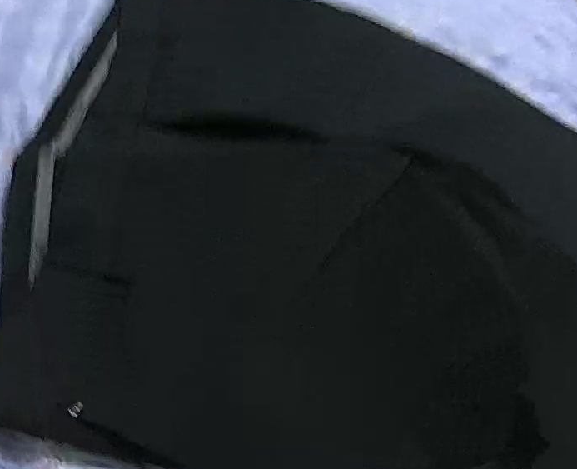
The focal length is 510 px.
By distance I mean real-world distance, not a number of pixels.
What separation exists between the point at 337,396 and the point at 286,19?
0.353m

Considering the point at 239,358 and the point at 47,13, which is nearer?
the point at 239,358

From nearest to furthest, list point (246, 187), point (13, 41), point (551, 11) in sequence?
point (246, 187) < point (13, 41) < point (551, 11)

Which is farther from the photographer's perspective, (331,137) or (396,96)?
(396,96)

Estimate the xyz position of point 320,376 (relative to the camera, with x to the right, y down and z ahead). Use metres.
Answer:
(0.018, 0.074, 0.265)

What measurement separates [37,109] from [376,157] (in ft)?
0.818

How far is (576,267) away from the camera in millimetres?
379

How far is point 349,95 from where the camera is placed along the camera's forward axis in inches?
16.22

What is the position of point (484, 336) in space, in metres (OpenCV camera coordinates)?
(0.113, 0.052, 0.275)

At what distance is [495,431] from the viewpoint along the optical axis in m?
0.239

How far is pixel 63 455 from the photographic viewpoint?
22.5cm

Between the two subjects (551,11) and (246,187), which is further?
(551,11)

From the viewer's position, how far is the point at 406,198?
0.340 metres

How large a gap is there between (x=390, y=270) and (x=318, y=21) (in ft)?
0.937

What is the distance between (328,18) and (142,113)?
0.772 ft

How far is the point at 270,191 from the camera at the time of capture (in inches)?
12.46

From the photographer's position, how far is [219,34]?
0.428 m

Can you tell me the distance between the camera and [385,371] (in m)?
0.270

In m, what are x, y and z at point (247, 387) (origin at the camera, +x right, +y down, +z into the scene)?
(-0.020, 0.077, 0.252)

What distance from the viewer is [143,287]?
0.857 feet

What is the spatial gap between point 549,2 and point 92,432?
3.800ft

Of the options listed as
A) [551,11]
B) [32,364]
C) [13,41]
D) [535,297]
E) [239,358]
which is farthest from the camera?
[551,11]

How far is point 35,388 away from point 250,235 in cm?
14.6
